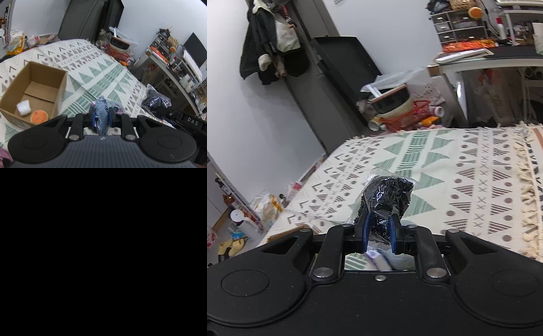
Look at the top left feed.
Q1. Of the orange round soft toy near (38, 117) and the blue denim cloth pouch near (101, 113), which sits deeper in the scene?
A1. The orange round soft toy

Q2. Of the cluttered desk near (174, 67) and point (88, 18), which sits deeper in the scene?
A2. Point (88, 18)

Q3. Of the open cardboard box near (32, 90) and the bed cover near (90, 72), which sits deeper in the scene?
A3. The bed cover

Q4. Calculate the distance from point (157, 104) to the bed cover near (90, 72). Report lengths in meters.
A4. Approximately 0.394 m

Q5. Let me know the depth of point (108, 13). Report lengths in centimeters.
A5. Approximately 64.6 cm

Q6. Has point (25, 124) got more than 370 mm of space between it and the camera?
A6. No

